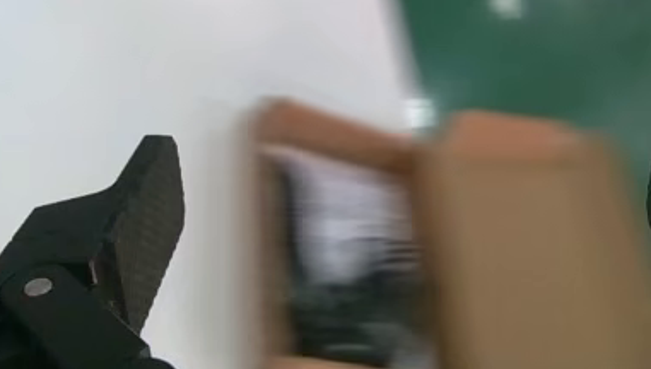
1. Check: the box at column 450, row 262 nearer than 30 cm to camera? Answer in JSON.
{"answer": false}
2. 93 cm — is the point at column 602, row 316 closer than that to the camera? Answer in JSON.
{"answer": true}
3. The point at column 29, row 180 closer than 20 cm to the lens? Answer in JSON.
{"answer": false}
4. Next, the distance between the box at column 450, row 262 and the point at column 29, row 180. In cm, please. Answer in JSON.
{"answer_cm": 34.6}
